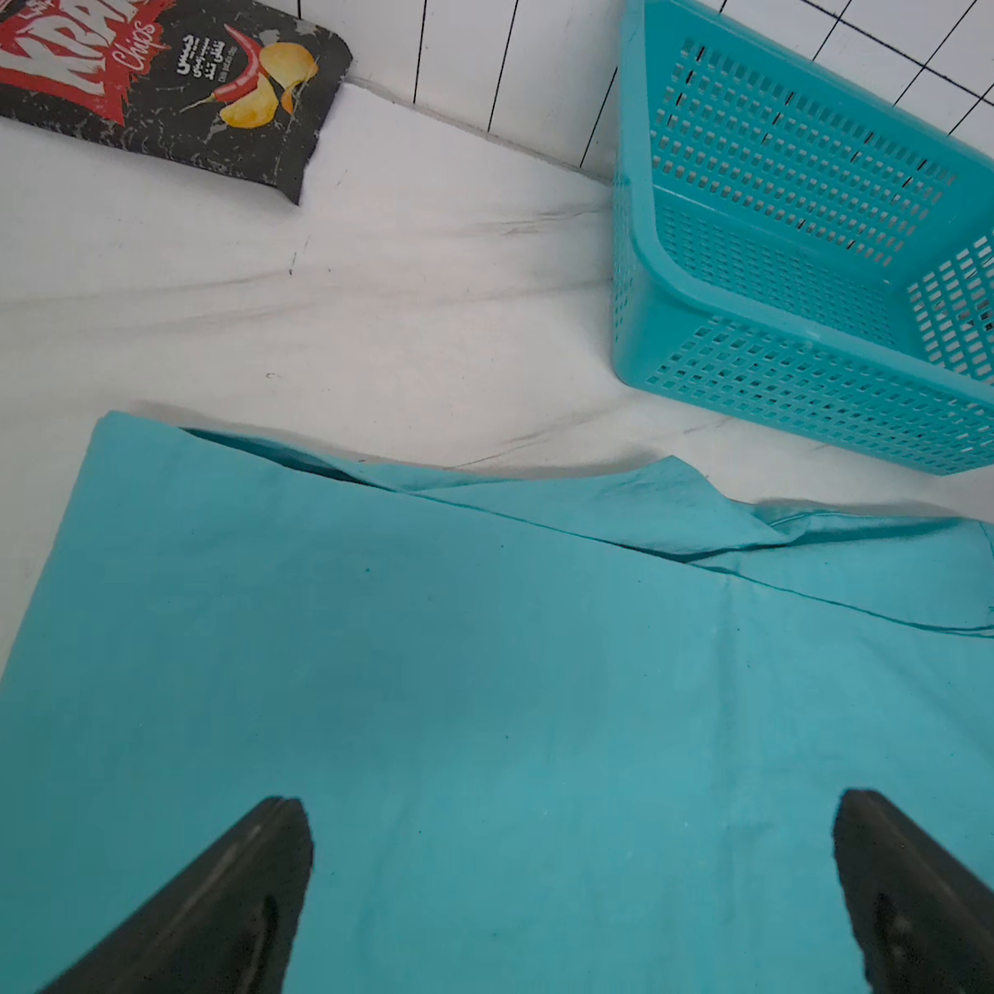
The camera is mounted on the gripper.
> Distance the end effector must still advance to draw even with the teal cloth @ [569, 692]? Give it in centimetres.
11.9 cm.
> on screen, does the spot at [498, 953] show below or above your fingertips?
Below.
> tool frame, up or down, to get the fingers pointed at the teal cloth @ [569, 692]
Down.
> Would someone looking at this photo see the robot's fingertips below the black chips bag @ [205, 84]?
Yes.
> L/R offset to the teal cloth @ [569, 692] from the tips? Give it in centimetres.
Right: 1.1 cm.
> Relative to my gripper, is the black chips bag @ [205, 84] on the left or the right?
Left.
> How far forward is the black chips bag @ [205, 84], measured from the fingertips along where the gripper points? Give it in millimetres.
318 mm.
